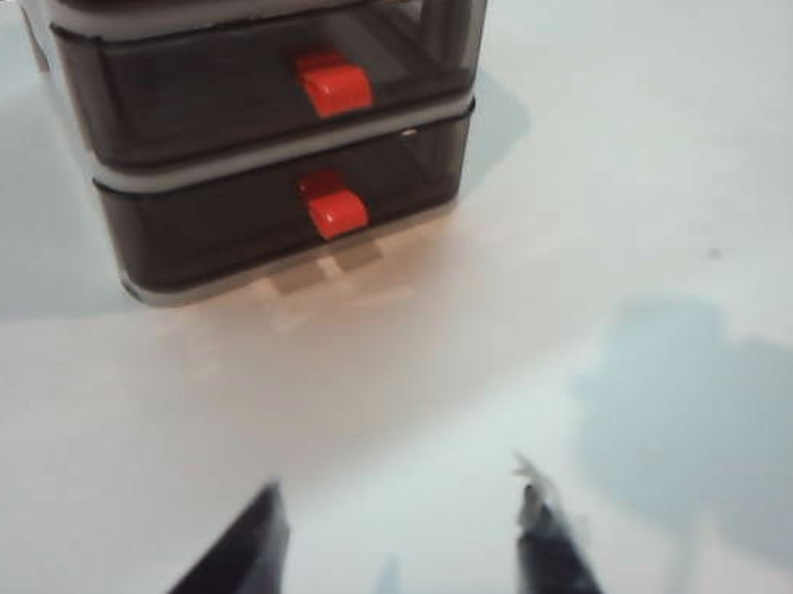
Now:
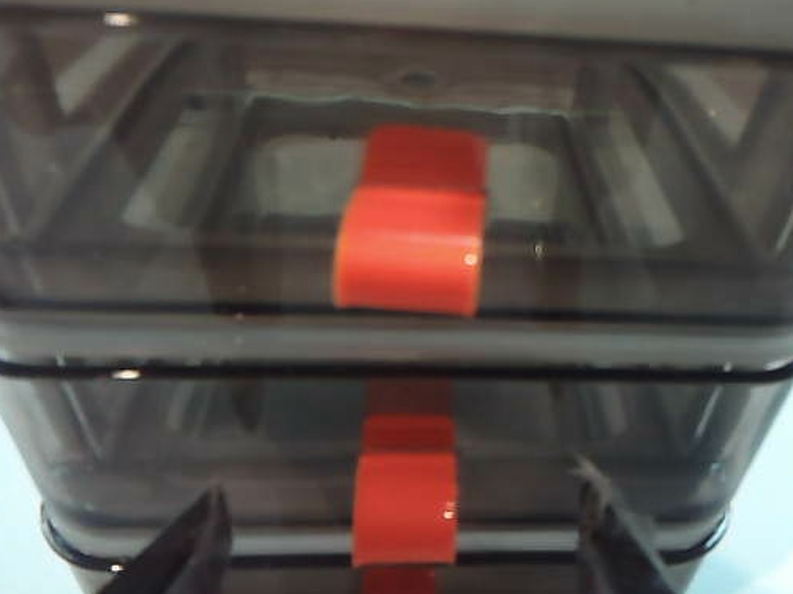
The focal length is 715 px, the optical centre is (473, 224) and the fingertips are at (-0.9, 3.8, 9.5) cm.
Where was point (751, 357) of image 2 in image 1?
out of view
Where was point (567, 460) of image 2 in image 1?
[390, 81]
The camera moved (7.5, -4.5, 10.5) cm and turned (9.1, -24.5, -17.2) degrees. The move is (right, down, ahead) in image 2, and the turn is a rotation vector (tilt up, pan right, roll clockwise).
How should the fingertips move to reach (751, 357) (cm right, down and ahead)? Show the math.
Same point in image 1: out of view, so can't triangulate
Estimated depth: about 11.5 cm
Right of the camera = (x - centre x) * depth / focal length = (751 - 473) * 11.5 / 715 = 4.5 cm
Down from the camera = (y - centre y) * depth / focal length = (357 - 224) * 11.5 / 715 = 2.1 cm
Offset = (right, down, depth) - fingertips = (4.5, 2.1, 11.5) - (-0.9, 3.8, 9.5) = (5.4, -1.7, 2.0) cm
Would the fingertips close on that exact spot? no
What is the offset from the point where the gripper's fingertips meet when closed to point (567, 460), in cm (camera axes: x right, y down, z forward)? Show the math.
Same point in image 1: (390, 81)
Lens distortion: small
Corrected for the turn = (390, 81) rotated by (-9.1, 24.5, 17.2) degrees = (729, 221)
Shift in y = 221 - 460 = -239 px
Pixels from centre = 221 - 224 = -3 px
Depth = (focal length * move down - pixels from centre * move ahead) / shift = (715 * (-4.5) - (-3) * 10.5) / (-239) = (-3217.5 - (-31.5)) / (-239) = -3186 / (-239) = 13.3 cm
Right of the camera = (x - centre x) * depth / focal length = (567 - 473) * 13.3 / 715 = 1.7 cm
Down from the camera = (y - centre y) * depth / focal length = (460 - 224) * 13.3 / 715 = 4.4 cm
Offset = (right, down, depth) - fingertips = (1.7, 4.4, 13.3) - (-0.9, 3.8, 9.5) = (2.6, 0.6, 3.8) cm
Would the fingertips close on that exact spot? no
